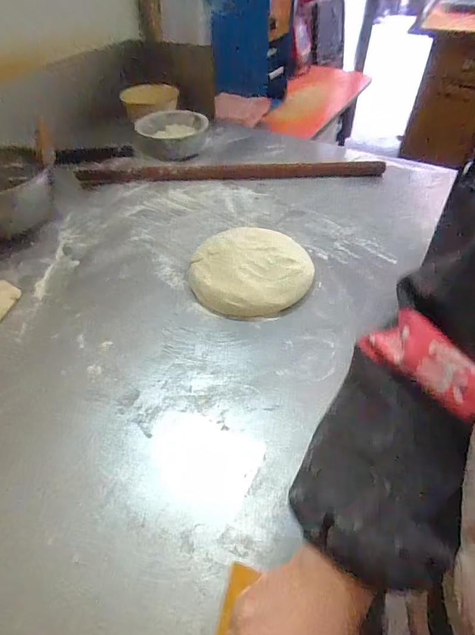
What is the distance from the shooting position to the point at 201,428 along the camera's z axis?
18.74 inches

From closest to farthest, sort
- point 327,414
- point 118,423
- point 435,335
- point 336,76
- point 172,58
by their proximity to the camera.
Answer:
point 435,335, point 327,414, point 118,423, point 172,58, point 336,76

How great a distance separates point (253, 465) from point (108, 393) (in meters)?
0.220

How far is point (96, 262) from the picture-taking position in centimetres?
72.0

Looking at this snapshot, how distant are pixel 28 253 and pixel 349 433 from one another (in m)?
0.685

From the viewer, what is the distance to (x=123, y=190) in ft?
2.942

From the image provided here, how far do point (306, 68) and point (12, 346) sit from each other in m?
1.923

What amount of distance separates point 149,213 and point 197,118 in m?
0.399

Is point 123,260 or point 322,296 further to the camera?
point 123,260

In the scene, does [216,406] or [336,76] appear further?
[336,76]

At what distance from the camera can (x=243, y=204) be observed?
847 mm

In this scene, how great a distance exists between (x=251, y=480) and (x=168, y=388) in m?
0.167

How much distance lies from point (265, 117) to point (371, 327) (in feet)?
3.756

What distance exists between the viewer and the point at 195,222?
799 millimetres

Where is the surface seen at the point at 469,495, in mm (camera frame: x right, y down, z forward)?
(138, 106, 228)

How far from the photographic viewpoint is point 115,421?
0.481 meters

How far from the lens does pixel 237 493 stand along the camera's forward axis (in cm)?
41.9

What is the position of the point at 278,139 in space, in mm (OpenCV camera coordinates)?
(118, -504, 1069)

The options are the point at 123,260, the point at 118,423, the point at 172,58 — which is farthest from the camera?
the point at 172,58

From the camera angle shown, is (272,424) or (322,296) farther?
(322,296)

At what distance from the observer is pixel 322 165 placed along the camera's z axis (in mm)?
927

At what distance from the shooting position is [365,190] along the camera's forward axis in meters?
0.906

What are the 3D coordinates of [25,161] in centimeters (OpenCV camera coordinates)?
(-45.8, -33.7, 80.3)
